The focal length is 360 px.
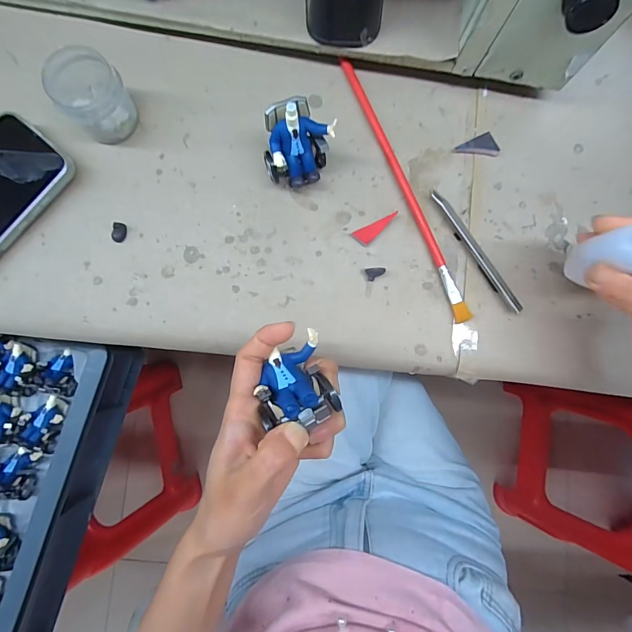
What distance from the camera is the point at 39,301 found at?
297 millimetres

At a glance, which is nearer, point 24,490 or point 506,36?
point 506,36

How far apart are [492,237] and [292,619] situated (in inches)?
14.31

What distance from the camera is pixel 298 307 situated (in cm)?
30.5

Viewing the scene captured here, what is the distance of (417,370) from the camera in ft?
1.018

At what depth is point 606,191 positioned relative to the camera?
32.9cm

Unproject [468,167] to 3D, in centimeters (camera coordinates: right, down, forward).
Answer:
(13.5, -13.2, 32.3)

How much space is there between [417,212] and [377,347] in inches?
4.73

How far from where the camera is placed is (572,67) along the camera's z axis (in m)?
0.297

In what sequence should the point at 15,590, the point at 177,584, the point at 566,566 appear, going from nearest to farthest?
the point at 177,584 → the point at 15,590 → the point at 566,566

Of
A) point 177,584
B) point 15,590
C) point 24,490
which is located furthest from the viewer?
point 24,490

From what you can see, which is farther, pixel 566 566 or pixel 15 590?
pixel 566 566

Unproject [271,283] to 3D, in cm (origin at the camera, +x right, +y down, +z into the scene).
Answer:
(-3.8, -2.8, 30.8)

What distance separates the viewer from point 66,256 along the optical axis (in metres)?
0.302

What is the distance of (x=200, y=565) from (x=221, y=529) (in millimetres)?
48

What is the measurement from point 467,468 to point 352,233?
33.1 cm

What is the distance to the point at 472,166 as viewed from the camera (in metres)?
0.323

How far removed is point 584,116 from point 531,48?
0.095 metres

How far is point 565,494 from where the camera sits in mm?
1007

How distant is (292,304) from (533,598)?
130.5 cm

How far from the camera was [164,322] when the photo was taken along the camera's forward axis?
0.982 ft

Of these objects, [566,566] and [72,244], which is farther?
[566,566]

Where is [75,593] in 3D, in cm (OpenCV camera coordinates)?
(-38.1, 43.9, 57.6)
